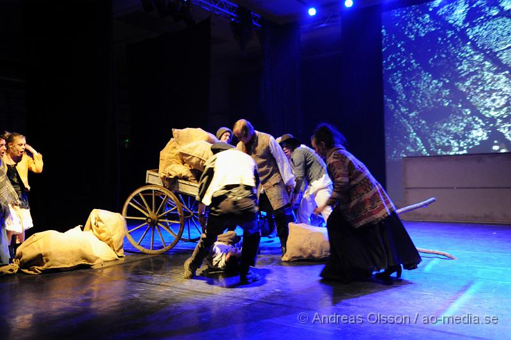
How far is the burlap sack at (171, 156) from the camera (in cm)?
490.2
